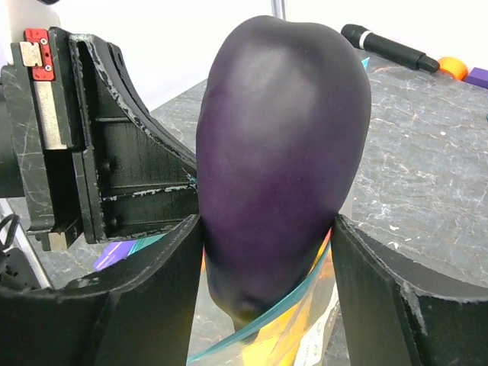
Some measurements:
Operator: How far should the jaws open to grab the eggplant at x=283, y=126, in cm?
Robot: 5.9
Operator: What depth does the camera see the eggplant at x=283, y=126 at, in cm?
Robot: 10.3
